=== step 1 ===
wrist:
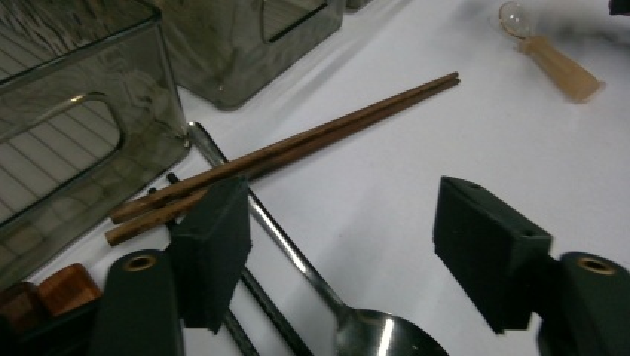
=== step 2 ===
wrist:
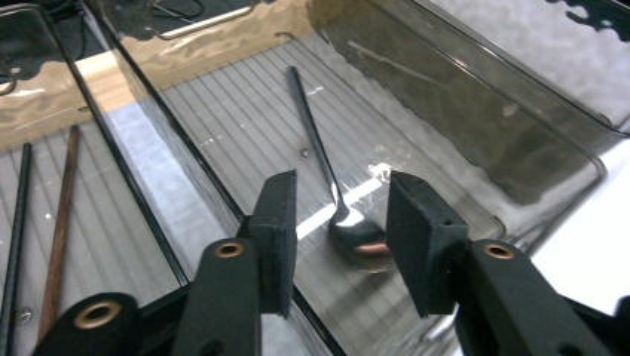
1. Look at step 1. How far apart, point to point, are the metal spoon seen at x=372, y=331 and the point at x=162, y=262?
around 9.4 cm
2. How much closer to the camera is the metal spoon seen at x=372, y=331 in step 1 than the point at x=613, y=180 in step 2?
12.3 cm
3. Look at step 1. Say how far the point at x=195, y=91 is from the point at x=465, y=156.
around 17.8 cm
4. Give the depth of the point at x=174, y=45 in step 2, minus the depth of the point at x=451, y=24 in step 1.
-6.7 cm
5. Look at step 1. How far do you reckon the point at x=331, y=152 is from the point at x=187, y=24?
around 10.4 cm
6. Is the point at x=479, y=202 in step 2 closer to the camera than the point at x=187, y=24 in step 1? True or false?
false
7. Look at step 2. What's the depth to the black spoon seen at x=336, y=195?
around 21.6 cm
